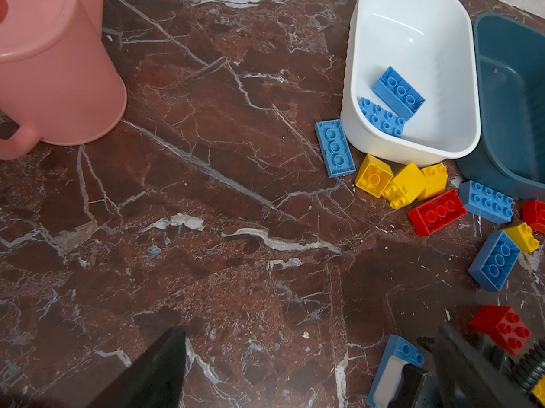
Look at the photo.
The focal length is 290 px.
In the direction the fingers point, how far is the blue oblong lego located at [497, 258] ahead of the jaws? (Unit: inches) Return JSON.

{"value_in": 8.3}

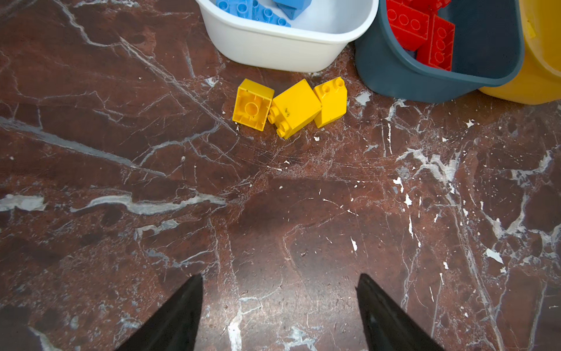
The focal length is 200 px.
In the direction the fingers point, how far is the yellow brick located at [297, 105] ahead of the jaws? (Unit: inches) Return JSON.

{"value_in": 5.0}

